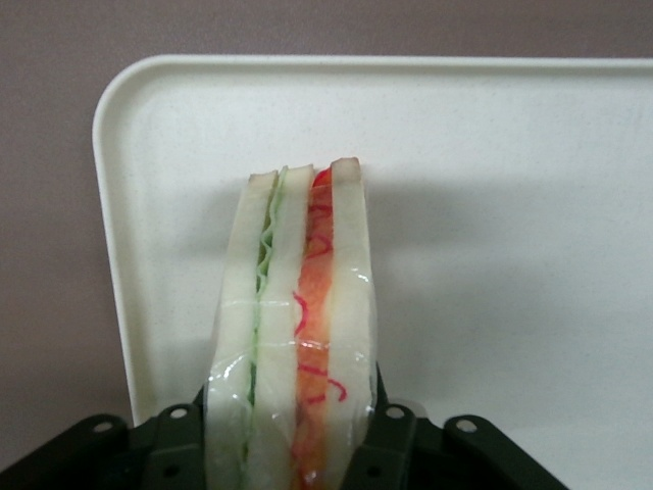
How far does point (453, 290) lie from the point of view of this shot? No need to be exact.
The depth is 7 in.
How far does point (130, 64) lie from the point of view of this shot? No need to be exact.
The depth is 6 in.
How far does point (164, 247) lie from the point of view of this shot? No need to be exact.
The depth is 7 in.
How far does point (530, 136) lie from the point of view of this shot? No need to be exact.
The depth is 7 in.
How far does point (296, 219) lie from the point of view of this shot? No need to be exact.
The depth is 6 in.
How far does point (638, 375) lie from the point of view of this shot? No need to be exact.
The depth is 8 in.
